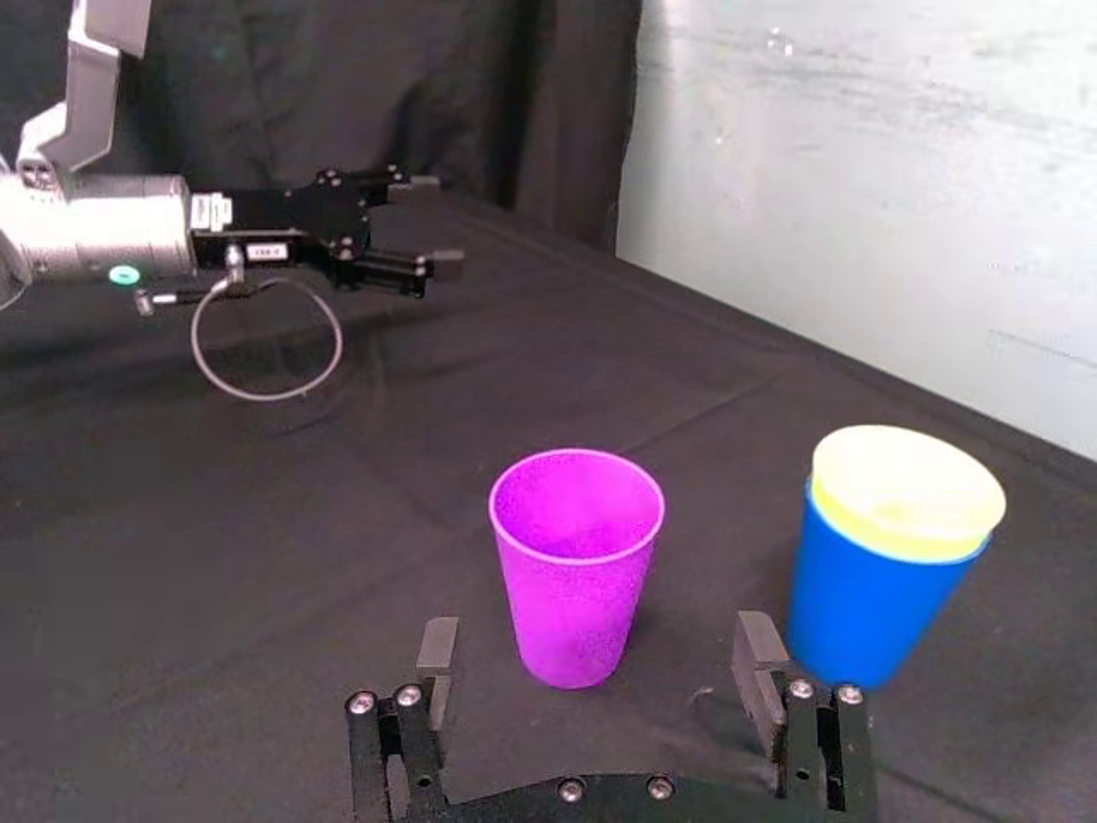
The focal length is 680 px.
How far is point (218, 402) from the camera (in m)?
0.453
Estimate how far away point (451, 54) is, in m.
0.779
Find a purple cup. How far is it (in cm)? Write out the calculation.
Position in the image: (576, 513)
Opposite edges: (527, 667), (593, 451)
Apparent size = sqrt((593 - 527)**2 + (667 - 451)**2) = 226 px
Physical size ~ 9.3 cm
Distance = focal length * physical size / apparent size = 680 * 9.3 / 226 = 28.0 cm
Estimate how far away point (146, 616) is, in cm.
30.2
